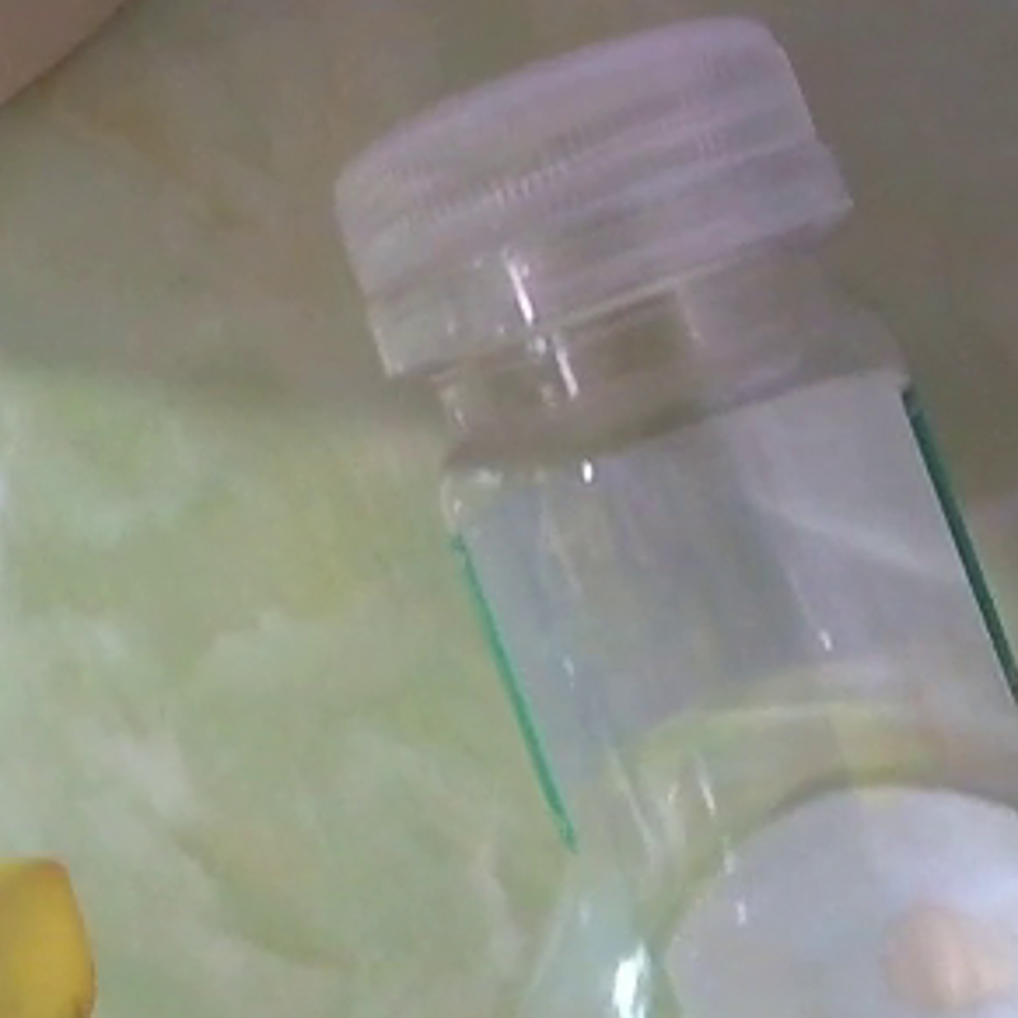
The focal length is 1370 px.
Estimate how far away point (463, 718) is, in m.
0.148
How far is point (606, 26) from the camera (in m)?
0.140
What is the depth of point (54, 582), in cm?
14.4
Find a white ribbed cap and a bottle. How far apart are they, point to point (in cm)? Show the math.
White ribbed cap: pixel (603, 173), depth ≈ 9.9 cm
Bottle: pixel (900, 949), depth ≈ 9.8 cm
Offset in the image plane ≈ 6.0 cm
Depth offset = 9.9 - 9.8 = 0.1 cm
Straight-line distance = sqrt(offset in the image plane^2 + depth offset^2) = sqrt(6.0^2 + 0.1^2) = 6.0 cm
